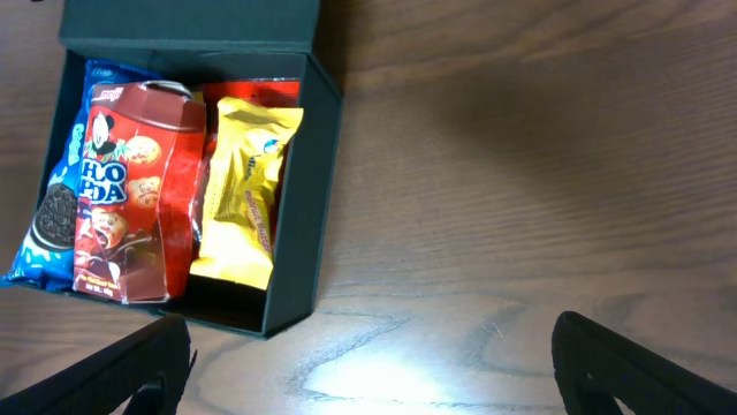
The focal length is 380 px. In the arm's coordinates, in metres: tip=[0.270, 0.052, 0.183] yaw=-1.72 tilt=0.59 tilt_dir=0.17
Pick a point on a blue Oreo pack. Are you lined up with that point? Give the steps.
Blue Oreo pack: at (42, 269)
Where the gripper would land: (419, 285)
Offset right in the image: about -0.250 m
Offset up in the image: about 0.011 m
Image right, in the arm's axes = (cos(yaw), sin(yaw)) = (cos(-1.72), sin(-1.72)) = (-0.149, -0.989)
Image up, in the arm's axes = (-sin(yaw), cos(yaw)) = (0.989, -0.149)
Move = offset right * image right + offset up * image up = -0.250 * (-0.149, -0.989) + 0.011 * (0.989, -0.149) = (0.048, 0.246) m
Goal = tip + move = (0.270, 0.052) + (0.048, 0.246) = (0.318, 0.298) m
Length of the move = sqrt(0.048^2 + 0.246^2) = 0.251 m
Lined up (within 0.02 m)? 0.251 >= 0.02, so no
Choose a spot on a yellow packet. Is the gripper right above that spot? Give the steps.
Yellow packet: at (257, 128)
Where the gripper would land: (419, 285)
Offset right in the image: about -0.093 m
Offset up in the image: about 0.101 m
Image right, in the arm's axes = (cos(yaw), sin(yaw)) = (cos(-1.72), sin(-1.72)) = (-0.149, -0.989)
Image up, in the arm's axes = (-sin(yaw), cos(yaw)) = (0.989, -0.149)
Move = offset right * image right + offset up * image up = -0.093 * (-0.149, -0.989) + 0.101 * (0.989, -0.149) = (0.114, 0.077) m
Goal = tip + move = (0.270, 0.052) + (0.114, 0.077) = (0.384, 0.129) m
Length of the move = sqrt(0.114^2 + 0.077^2) = 0.138 m
Lined up (within 0.02 m)? 0.138 >= 0.02, so no
